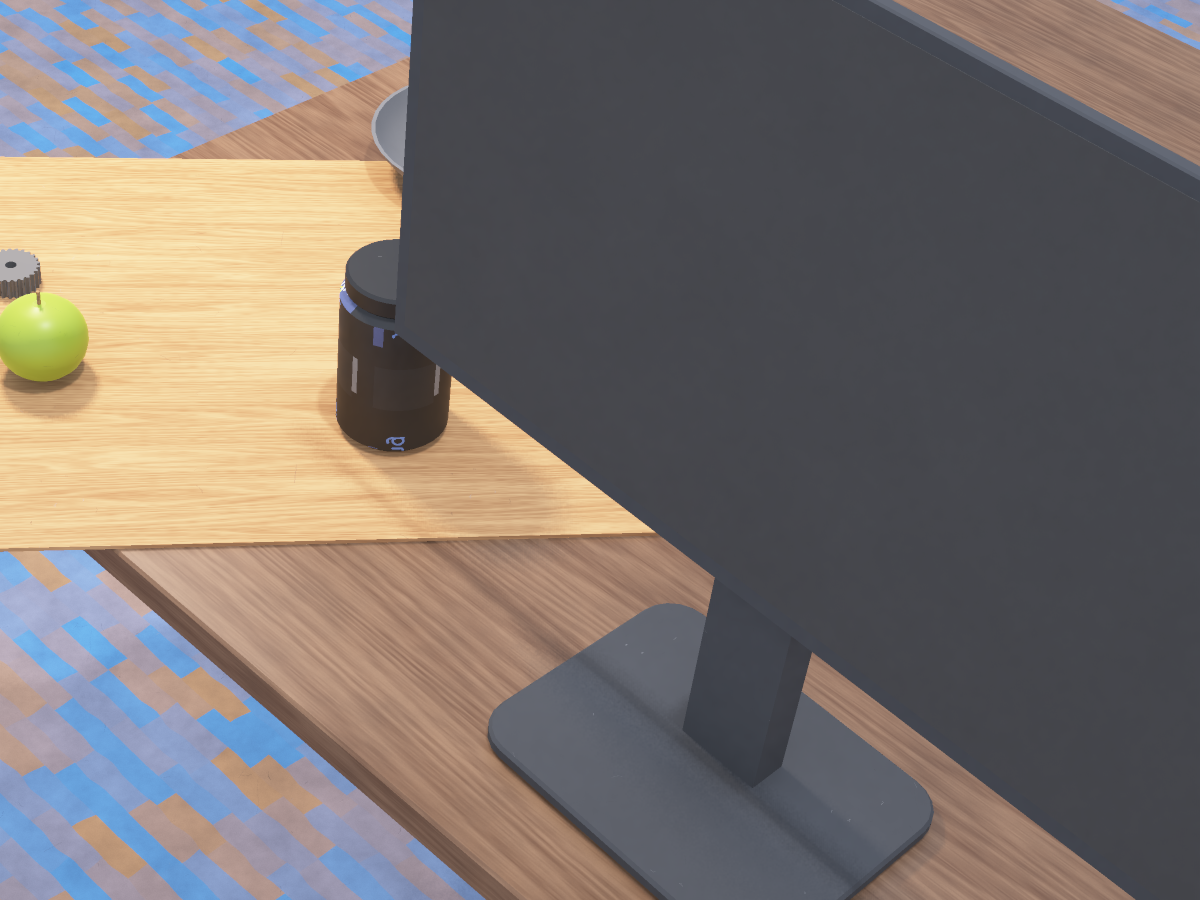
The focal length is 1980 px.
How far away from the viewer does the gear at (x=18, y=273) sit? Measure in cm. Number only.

138

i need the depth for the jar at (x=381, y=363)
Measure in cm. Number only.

125

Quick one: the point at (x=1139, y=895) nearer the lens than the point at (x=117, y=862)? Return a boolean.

True

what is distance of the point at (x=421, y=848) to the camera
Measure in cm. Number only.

215

